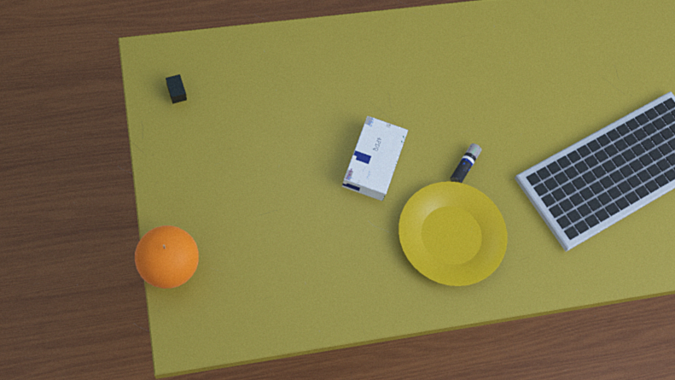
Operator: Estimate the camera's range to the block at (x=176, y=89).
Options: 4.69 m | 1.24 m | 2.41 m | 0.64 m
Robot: 1.24 m
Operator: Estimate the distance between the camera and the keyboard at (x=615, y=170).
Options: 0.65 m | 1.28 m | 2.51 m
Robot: 1.28 m
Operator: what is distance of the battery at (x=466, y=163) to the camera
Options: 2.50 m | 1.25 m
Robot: 1.25 m
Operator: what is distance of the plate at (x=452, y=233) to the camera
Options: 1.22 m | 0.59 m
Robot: 1.22 m
